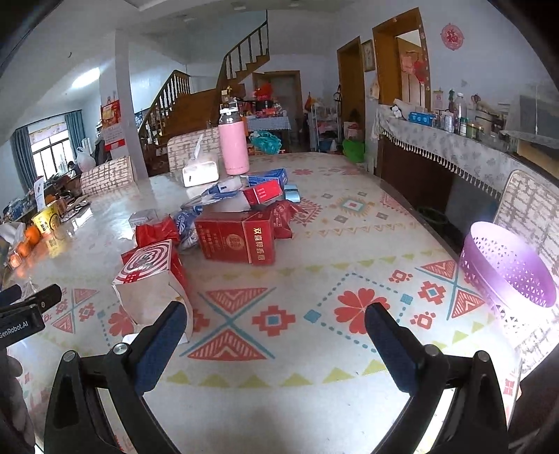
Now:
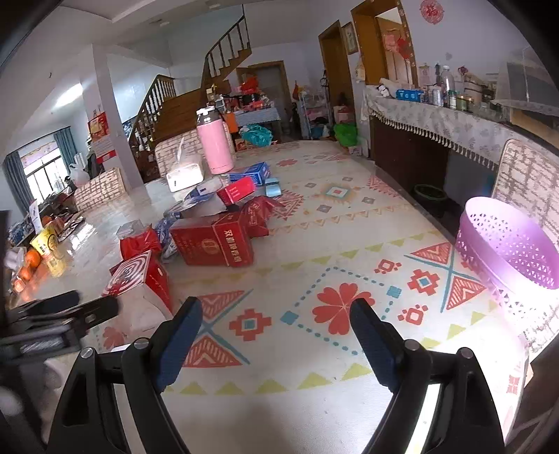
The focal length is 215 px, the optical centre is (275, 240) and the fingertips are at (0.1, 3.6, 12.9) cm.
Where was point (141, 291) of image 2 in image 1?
[165, 278]
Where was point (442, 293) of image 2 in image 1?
[448, 303]
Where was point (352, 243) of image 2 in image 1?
[368, 253]
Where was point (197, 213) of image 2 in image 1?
[220, 209]
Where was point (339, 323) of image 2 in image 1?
[359, 323]
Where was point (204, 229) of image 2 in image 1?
[233, 224]
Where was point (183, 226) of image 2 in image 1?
[210, 219]
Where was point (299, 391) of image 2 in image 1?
[323, 385]
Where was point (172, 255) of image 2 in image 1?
[190, 248]
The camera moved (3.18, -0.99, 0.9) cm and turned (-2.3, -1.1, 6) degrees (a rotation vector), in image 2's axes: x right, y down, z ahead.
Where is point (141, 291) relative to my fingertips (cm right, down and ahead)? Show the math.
Match in image 1: (165, 278)
Lens distortion: too large to triangulate
Estimated depth ≈ 16.0 cm
Right of the camera ≈ -12.0 cm
Down from the camera ≈ 4.5 cm
Offset = (right, down, depth) − fingertips = (-12.0, 4.5, 16.0) − (0.1, 3.6, 12.9) = (-12.1, 0.9, 3.1) cm
Between the fingers? no
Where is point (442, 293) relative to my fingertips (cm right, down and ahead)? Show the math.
Match in image 1: (448, 303)
Lens distortion: too large to triangulate
Estimated depth ≈ 15.3 cm
Right of the camera ≈ 15.8 cm
Down from the camera ≈ 4.9 cm
Offset = (right, down, depth) − fingertips = (15.8, 4.9, 15.3) − (0.1, 3.6, 12.9) = (15.7, 1.3, 2.4) cm
Between the fingers? no
